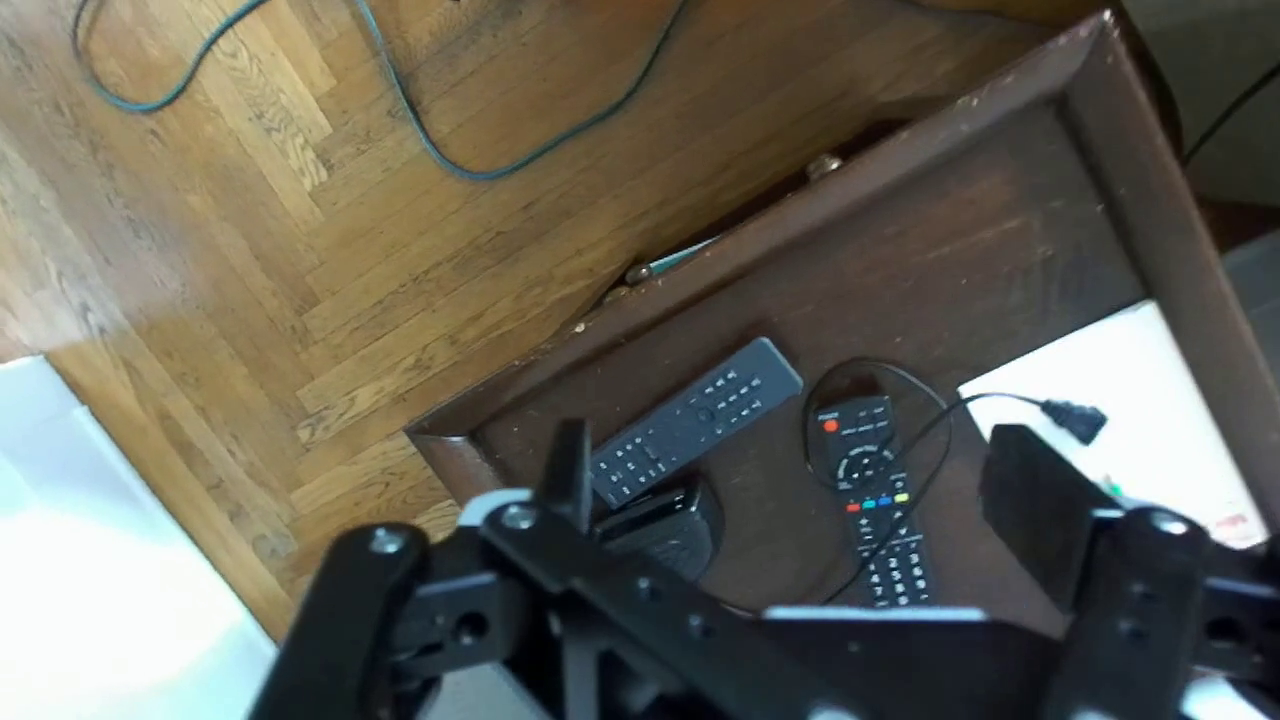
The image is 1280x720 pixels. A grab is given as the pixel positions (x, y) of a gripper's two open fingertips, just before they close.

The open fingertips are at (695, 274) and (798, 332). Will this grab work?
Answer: No

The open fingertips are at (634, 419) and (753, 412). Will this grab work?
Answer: No

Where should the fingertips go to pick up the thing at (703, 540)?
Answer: [[621, 405], [728, 451]]

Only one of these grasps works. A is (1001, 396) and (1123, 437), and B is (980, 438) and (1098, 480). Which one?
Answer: A

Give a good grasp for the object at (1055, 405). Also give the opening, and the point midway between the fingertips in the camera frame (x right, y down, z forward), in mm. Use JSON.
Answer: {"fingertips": [[1017, 372], [1115, 452]], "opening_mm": 83, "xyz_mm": [271, 32, 471]}

